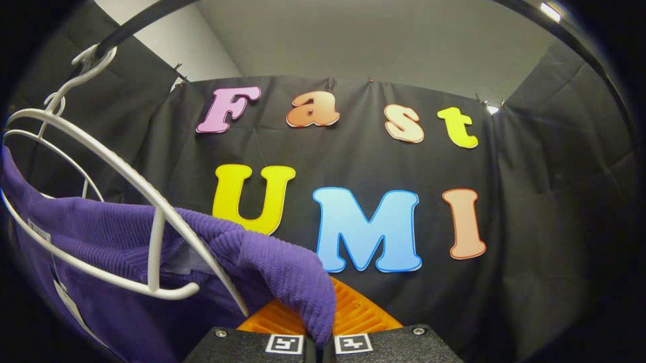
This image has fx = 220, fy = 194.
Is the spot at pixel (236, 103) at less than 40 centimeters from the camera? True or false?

False.

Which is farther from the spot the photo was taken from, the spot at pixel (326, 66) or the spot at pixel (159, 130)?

spot at pixel (326, 66)

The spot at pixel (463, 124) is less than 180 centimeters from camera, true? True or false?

True.

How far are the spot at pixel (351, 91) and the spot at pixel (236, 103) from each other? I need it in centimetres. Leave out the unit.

53.6

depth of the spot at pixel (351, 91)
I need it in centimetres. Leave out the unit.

90.8

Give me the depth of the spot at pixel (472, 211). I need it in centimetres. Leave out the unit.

63.7

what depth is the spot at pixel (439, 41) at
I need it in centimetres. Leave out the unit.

141.8

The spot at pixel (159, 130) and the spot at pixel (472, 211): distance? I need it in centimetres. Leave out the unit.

137.9

